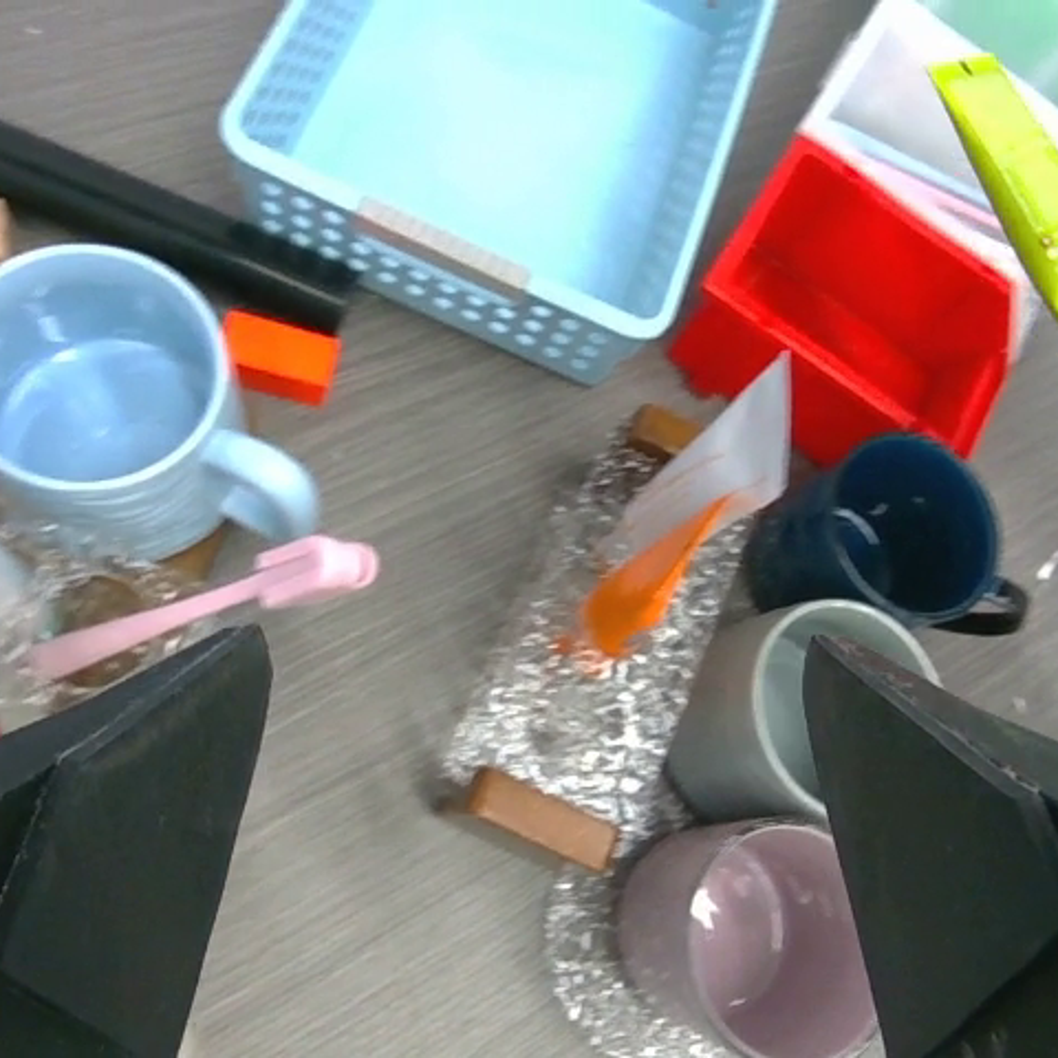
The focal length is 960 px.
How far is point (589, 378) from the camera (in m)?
0.489
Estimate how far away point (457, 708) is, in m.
0.433
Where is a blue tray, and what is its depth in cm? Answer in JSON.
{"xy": [481, 142], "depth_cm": 52.3}
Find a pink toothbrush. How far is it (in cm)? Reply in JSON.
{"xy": [318, 567], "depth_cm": 25.6}
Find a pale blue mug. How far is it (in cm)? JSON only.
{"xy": [91, 406], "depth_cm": 39.5}
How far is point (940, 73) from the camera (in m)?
0.379
